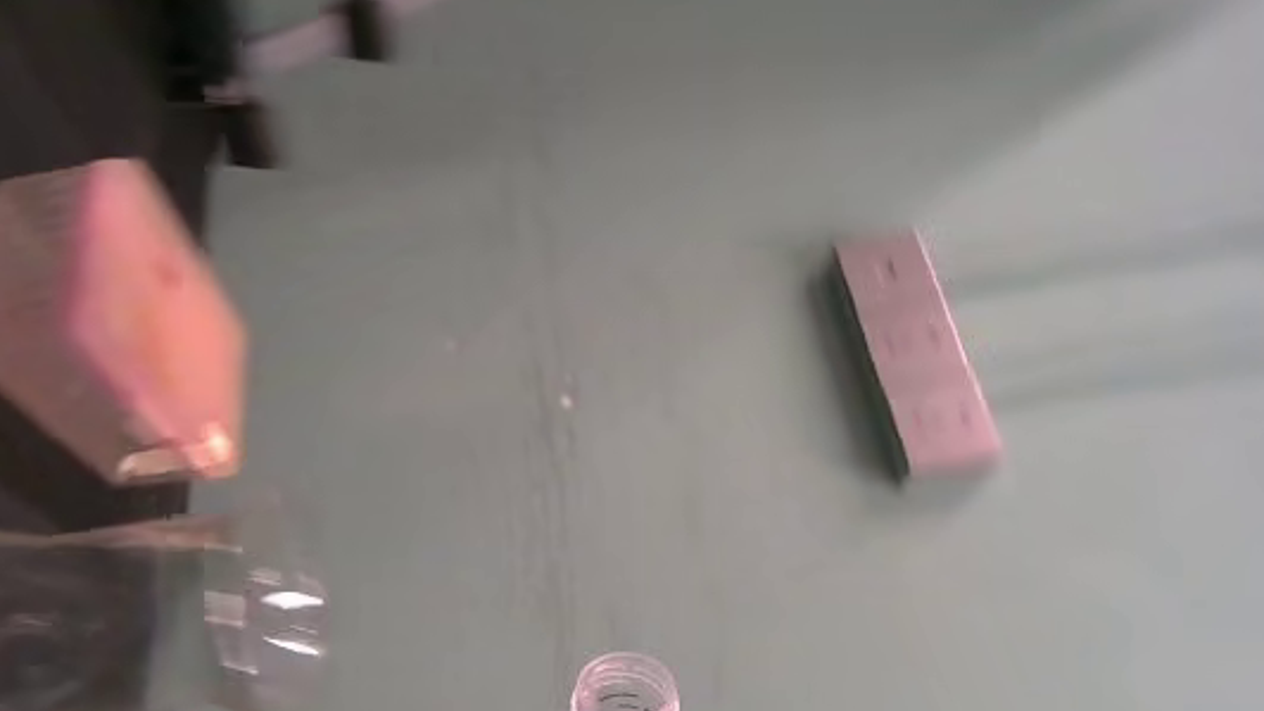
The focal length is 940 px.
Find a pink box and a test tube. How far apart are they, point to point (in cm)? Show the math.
Pink box: pixel (100, 324), depth ≈ 32.0 cm
Test tube: pixel (623, 705), depth ≈ 15.4 cm
Difference across the image ≈ 19.1 cm
Depth difference = 32.0 - 15.4 = 16.6 cm
Distance = √(difference across the image² + depth difference²) = √(19.1² + 16.6²) = 25.3 cm
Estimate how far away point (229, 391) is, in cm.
41.3
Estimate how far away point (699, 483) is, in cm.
85.3
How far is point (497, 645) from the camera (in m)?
0.800
